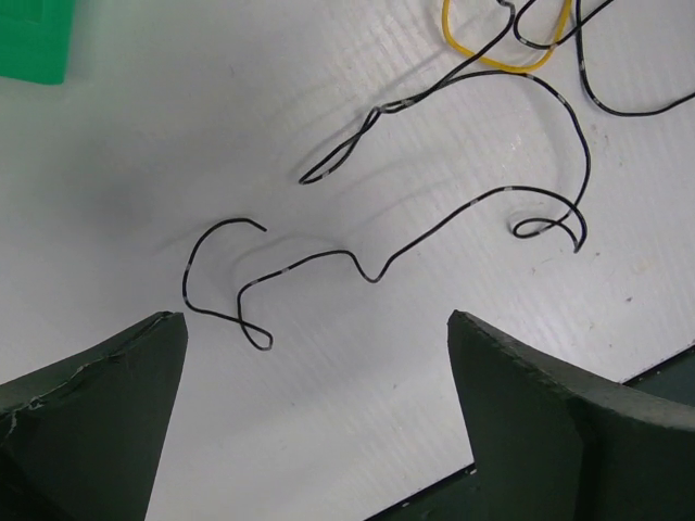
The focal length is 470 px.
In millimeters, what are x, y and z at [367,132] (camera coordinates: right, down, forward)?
(7, -46, 172)

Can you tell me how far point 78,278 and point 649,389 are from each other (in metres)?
0.26

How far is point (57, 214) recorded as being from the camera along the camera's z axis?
0.546 ft

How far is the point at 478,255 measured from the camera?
19.4 centimetres

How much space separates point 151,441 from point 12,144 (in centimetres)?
11.6

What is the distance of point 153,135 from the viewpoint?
0.16m

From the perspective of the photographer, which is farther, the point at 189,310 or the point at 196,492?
the point at 196,492

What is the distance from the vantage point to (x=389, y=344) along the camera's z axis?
0.669 ft

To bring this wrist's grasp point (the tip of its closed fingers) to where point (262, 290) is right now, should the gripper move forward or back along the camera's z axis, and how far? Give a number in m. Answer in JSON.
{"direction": "forward", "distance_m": 0.039}

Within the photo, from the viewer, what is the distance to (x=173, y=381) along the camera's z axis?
5.33 inches

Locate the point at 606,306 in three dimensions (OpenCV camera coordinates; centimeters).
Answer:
(11.3, 2.0, 21.1)

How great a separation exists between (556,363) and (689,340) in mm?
166

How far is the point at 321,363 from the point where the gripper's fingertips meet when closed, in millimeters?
59

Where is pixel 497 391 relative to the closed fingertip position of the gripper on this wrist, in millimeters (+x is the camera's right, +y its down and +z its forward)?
(45, 10, -39)

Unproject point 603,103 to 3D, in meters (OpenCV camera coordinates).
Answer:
(0.094, -0.058, 0.180)

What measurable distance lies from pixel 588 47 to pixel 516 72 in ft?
0.09

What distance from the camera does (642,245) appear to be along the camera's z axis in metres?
0.20

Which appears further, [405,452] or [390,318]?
[405,452]

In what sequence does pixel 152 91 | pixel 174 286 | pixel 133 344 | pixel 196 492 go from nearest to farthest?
pixel 133 344 → pixel 152 91 → pixel 174 286 → pixel 196 492

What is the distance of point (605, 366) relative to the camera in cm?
22.3

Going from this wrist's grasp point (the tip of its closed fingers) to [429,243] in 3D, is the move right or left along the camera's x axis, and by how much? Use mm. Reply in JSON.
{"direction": "right", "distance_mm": 43}

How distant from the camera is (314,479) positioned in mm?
225

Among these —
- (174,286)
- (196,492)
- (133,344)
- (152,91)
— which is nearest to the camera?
(133,344)

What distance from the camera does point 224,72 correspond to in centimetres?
15.8

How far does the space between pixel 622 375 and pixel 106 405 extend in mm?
224

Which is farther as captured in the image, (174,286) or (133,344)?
(174,286)

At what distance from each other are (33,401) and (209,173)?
0.11m
